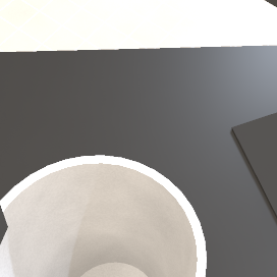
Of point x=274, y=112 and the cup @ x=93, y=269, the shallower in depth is the cup @ x=93, y=269.
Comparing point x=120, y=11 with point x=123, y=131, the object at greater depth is point x=120, y=11.
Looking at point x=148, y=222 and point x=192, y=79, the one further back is point x=192, y=79.
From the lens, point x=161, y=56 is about 31.6 cm away.
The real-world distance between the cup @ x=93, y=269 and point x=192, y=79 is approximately 13.0 cm.
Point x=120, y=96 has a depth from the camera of 30.2 cm.
